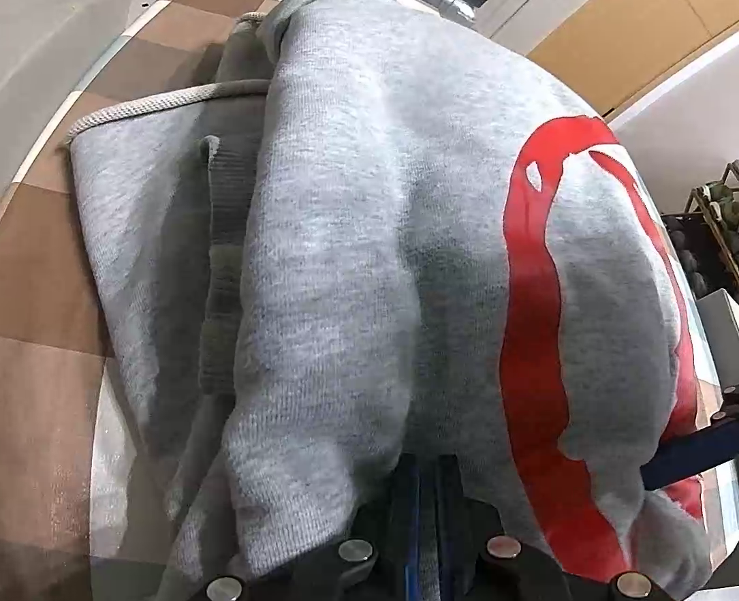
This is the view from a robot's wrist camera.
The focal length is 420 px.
1. Between the surface at (369, 460) and the surface at (695, 86), which is nearer the lens?
surface at (369, 460)
2. How far does the camera sit from the surface at (258, 220)? [cm] Just the number.
10.7
3. Which is at a greater distance from the camera, the surface at (89, 266) or the surface at (286, 192)?
surface at (89, 266)
4. So which is further, the surface at (494, 22) or the surface at (594, 332)?
surface at (494, 22)
5. The surface at (369, 460) to the surface at (594, 332), how far? [cm] Just the number.
8.9
